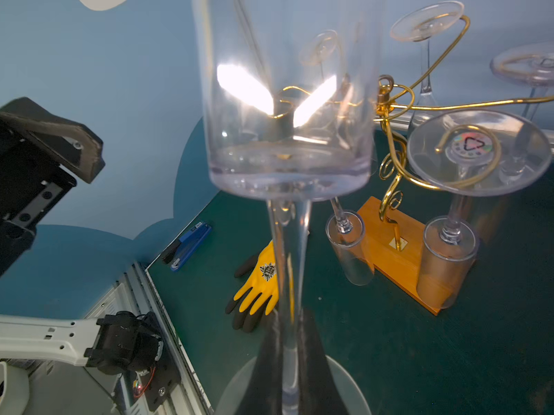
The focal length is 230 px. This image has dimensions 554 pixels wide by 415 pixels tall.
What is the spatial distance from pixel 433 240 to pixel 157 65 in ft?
2.425

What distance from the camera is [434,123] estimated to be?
16.2 cm

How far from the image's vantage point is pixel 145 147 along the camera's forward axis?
0.679 m

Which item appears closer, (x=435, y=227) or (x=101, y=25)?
(x=435, y=227)

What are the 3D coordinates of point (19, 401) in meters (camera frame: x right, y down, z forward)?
(-0.635, 0.445, 0.624)

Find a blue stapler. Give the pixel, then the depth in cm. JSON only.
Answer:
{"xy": [187, 244], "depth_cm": 69.8}

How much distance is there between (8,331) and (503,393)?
0.705m

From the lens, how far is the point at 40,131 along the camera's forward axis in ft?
0.574

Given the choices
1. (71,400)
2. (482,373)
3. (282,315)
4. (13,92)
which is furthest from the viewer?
(71,400)

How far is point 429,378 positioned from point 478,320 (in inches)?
4.35

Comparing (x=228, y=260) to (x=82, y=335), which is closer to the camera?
(x=82, y=335)

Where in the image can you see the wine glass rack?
[386,108]

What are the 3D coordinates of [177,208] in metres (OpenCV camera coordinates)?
(-0.340, 0.000, 0.809)

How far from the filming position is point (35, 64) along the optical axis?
49.5 centimetres

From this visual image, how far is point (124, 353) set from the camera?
45.8 centimetres

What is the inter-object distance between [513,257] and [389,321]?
22.3 cm

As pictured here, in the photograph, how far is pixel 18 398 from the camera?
0.626m

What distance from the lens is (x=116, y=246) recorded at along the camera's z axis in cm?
73.4

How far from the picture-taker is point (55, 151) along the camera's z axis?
18.6 cm
